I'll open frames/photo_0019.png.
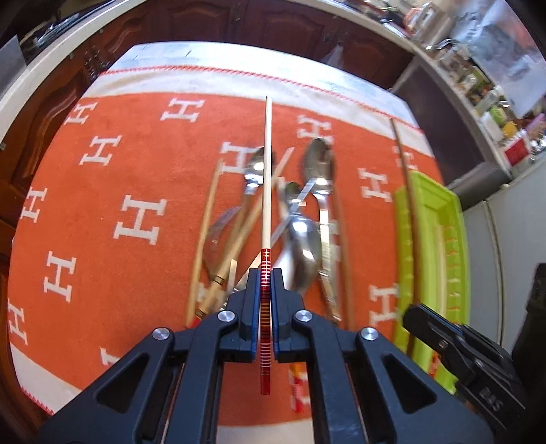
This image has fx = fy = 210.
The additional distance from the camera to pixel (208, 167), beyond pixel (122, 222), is 4.0 centimeters.
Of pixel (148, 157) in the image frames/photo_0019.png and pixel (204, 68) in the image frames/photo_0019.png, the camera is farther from pixel (204, 68) in the image frames/photo_0019.png.
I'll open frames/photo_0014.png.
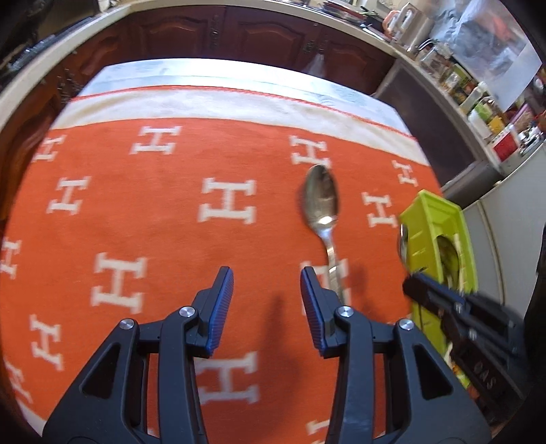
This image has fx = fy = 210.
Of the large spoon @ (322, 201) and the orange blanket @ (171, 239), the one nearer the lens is the orange blanket.
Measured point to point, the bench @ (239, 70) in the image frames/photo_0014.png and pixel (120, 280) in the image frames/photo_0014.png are 34.9 centimeters apart.
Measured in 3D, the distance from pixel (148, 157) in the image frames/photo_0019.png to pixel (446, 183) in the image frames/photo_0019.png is 85.3 centimeters.
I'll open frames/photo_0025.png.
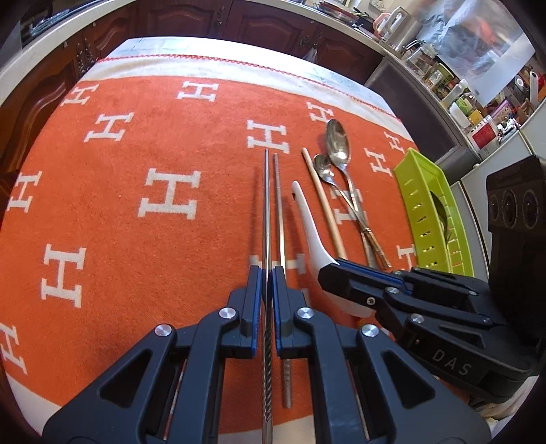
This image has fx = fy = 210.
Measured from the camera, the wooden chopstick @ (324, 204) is 19.2 centimeters away.
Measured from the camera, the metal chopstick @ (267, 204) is 16.5 centimeters away.
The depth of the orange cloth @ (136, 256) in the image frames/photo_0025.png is 12.5 centimeters.
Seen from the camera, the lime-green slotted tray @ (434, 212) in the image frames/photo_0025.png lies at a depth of 19.9 centimeters.
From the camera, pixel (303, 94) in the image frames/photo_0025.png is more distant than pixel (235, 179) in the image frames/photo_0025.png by 10.3 centimeters.
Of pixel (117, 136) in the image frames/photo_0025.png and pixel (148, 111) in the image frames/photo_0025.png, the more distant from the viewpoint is pixel (148, 111) in the image frames/photo_0025.png.
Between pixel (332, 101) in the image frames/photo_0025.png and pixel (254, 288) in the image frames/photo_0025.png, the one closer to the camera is pixel (254, 288) in the image frames/photo_0025.png.
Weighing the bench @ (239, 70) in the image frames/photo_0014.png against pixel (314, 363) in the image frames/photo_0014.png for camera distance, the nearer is pixel (314, 363) in the image frames/photo_0014.png.
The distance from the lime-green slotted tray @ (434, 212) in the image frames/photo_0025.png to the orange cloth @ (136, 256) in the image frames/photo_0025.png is 30.8 centimeters.
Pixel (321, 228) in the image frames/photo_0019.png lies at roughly 21.0 centimeters from the camera.
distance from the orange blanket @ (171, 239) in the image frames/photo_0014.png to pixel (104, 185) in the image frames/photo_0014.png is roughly 9.3 centimeters
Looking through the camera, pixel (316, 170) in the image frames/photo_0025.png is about 20.8 centimeters away.
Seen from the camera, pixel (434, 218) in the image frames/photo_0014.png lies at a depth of 23.2 centimeters.
